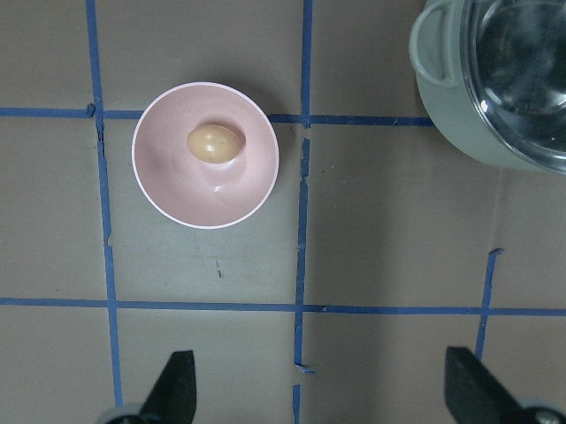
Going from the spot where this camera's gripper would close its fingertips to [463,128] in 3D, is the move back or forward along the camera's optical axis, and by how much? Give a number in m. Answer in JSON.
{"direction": "forward", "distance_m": 0.222}

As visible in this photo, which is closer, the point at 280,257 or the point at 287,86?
the point at 287,86

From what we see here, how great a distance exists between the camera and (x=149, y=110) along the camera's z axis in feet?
1.34

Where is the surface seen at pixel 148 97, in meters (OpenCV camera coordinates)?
(-0.159, -0.131, 0.470)

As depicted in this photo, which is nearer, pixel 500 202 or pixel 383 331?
pixel 500 202

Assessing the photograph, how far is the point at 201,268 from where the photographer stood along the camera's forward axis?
51.5 cm

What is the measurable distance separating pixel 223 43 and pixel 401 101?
0.21m

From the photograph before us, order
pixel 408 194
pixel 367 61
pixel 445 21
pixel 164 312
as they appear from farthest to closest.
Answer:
pixel 164 312 → pixel 408 194 → pixel 367 61 → pixel 445 21

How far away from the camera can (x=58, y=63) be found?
1.510 feet

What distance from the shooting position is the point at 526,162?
1.171ft

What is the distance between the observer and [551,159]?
1.180 ft

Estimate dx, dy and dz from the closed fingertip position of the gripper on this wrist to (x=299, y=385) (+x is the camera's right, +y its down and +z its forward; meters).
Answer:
(0.005, 0.177, 0.392)

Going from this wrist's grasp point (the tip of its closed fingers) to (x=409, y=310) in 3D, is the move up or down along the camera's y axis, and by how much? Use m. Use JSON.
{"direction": "down", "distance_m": 0.070}

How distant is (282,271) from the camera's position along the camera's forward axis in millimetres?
516

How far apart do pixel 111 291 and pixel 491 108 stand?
473 millimetres

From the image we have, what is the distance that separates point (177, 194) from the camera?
0.46 meters

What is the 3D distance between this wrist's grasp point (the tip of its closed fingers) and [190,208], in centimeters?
32.7

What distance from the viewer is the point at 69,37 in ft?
1.49

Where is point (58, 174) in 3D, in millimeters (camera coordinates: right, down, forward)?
(-273, -44, 488)

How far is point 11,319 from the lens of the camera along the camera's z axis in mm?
529

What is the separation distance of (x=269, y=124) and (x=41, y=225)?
12.39 inches

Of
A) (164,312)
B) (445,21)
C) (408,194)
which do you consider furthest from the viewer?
(164,312)

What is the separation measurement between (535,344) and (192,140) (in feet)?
1.68

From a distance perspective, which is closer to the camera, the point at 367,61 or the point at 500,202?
the point at 367,61

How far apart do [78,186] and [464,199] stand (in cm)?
46.7

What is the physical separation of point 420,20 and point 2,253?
1.771 feet

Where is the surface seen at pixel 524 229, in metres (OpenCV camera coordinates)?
(0.294, 0.022, 0.505)
